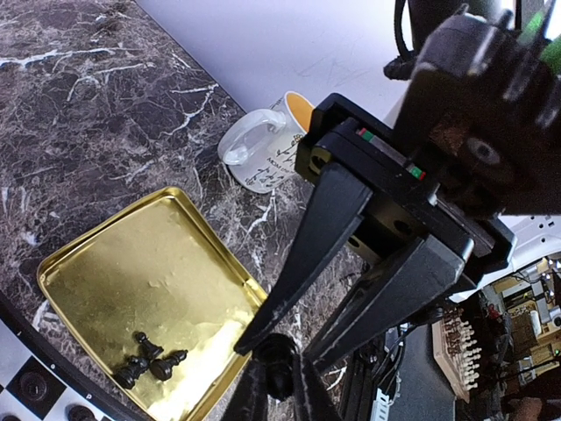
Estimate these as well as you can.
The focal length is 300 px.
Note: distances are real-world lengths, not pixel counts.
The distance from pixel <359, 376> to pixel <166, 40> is 61 centimetres.
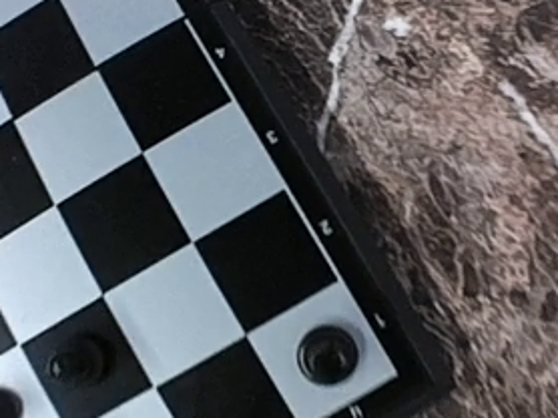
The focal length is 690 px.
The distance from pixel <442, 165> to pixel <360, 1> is 6 centimetres.
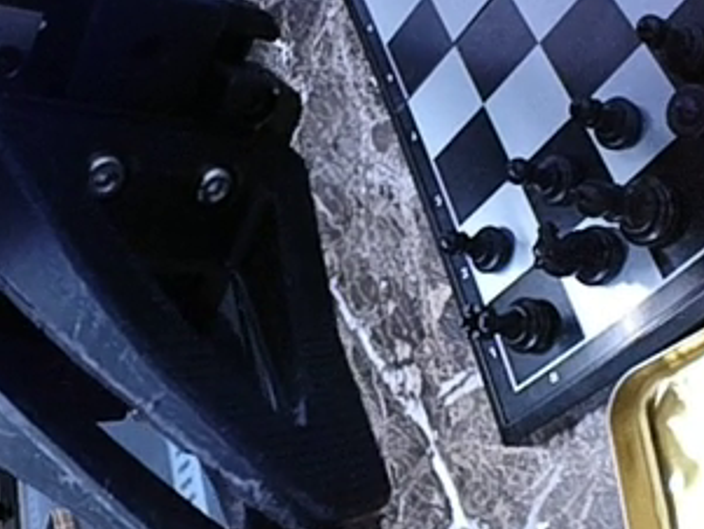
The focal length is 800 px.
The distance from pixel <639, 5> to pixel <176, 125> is 16 centimetres.
